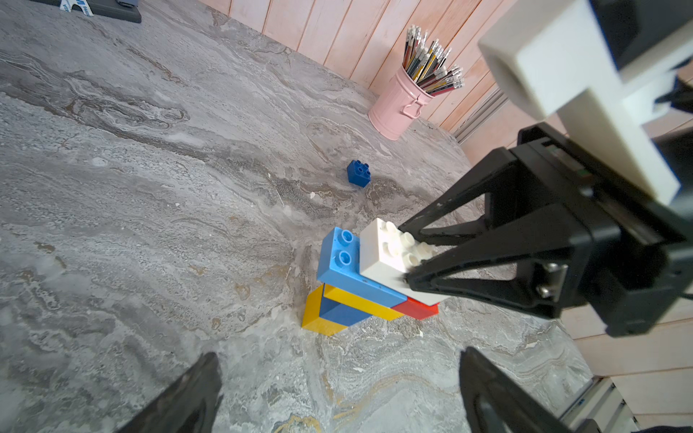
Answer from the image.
distance left right from fingers to the half-built spoon at pixel (x=356, y=289)? Report lengths in inches.
Answer:
0.4 inches to the right.
Distance of the half-built spoon at pixel (x=356, y=289) from the lens? Report lengths in inches.
Answer:
6.1 inches.
